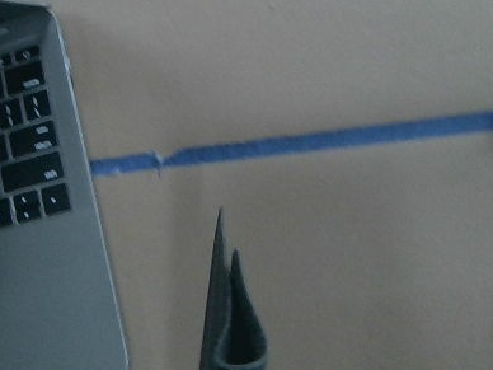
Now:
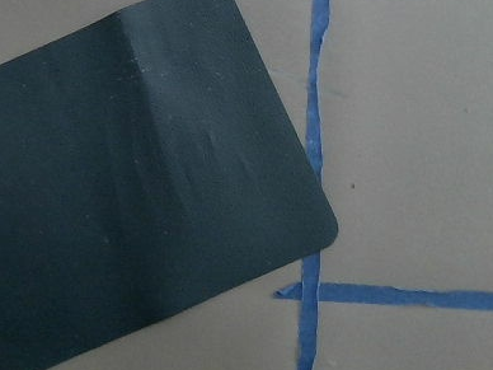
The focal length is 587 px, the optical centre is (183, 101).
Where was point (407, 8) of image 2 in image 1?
out of view
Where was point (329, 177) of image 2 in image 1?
out of view
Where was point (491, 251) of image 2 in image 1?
out of view
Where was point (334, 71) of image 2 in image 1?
out of view
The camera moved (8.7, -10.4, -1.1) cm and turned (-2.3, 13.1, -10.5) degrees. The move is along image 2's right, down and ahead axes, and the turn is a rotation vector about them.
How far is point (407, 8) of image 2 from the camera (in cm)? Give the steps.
Same point in image 1: out of view, so can't triangulate
Depth by eye ≈ 32.8 cm
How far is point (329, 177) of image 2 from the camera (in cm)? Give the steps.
Same point in image 1: out of view, so can't triangulate
Depth by eye ≈ 32.2 cm
